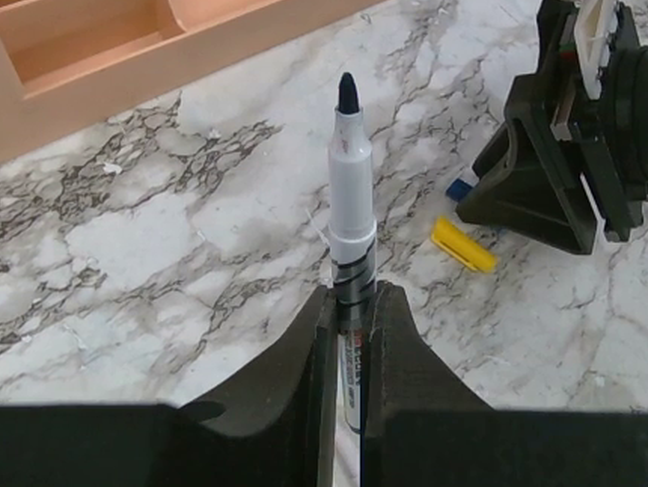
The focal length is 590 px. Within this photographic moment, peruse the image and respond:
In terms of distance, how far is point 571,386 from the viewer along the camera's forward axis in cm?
31.9

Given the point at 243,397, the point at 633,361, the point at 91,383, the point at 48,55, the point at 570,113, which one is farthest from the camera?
the point at 633,361

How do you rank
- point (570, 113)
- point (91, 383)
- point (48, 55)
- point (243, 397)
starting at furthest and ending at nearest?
1. point (48, 55)
2. point (91, 383)
3. point (570, 113)
4. point (243, 397)

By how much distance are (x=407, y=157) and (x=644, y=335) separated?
179 millimetres

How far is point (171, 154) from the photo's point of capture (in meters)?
0.321

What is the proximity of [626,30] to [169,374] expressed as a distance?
0.831ft

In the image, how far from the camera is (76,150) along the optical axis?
12.28 inches

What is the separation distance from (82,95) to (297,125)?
0.112 meters

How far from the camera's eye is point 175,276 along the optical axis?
0.299 m

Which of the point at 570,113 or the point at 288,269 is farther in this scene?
the point at 288,269

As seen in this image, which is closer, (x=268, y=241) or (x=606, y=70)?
(x=606, y=70)

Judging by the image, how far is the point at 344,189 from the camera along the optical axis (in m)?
0.110

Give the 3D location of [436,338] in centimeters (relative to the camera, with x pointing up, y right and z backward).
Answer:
(-5.1, 6.0, -31.4)

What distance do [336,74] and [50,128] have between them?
160mm

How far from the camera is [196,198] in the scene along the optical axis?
1.035ft

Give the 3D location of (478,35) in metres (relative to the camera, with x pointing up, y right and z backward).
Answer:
(0.143, 0.106, -0.393)

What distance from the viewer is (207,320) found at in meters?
0.295

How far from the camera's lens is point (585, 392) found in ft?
1.049

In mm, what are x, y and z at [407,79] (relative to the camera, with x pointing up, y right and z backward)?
(104, 53, -368)

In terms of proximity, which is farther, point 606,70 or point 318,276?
point 318,276

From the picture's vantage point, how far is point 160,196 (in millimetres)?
312

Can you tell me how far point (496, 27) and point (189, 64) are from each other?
21.4 cm

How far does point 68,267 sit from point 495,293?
221mm
